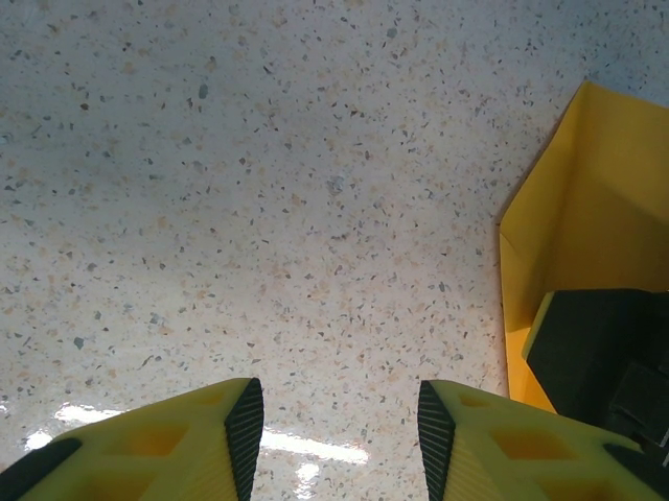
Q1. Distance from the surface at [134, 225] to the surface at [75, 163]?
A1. The distance from the surface at [75, 163] to the surface at [134, 225] is 2.9 cm.

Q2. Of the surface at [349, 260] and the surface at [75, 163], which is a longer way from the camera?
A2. Ranking the surface at [349, 260] and the surface at [75, 163] by depth, the farther comes out as the surface at [349, 260].

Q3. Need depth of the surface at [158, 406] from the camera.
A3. From where the picture was taken, the surface at [158, 406] is about 7.4 cm away.

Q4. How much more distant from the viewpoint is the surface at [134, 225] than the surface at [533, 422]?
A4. Taking the surface at [533, 422] as the reference, the surface at [134, 225] is farther away by 8.4 cm.

